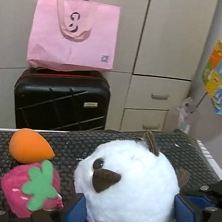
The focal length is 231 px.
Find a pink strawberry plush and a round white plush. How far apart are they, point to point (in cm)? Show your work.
Pink strawberry plush: pixel (31, 192), depth ≈ 18.0 cm
Round white plush: pixel (129, 192), depth ≈ 13.9 cm
Offset in the image plane ≈ 8.4 cm
Depth offset = 18.0 − 13.9 = 4.1 cm
Total distance = √(offset in the image plane² + depth offset²) = √(8.4² + 4.1²) = 9.3 cm
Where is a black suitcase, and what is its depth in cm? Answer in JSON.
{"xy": [61, 102], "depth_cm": 76.3}
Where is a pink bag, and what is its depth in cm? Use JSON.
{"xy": [74, 35], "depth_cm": 72.6}
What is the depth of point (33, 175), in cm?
19.2
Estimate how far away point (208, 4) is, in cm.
89.1
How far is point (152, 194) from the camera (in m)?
0.140
